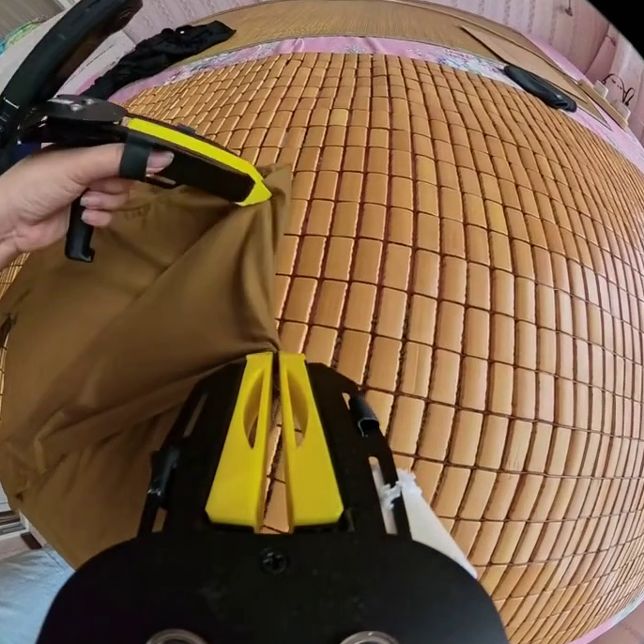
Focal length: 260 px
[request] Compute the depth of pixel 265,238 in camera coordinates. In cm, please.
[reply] 20.2 centimeters
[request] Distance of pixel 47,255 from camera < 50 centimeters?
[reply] yes
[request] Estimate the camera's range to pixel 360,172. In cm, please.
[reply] 22.5 centimeters
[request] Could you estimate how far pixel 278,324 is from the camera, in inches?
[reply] 7.6 inches
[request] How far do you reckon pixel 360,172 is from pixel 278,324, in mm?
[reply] 159 millimeters
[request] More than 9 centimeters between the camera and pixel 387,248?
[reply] yes
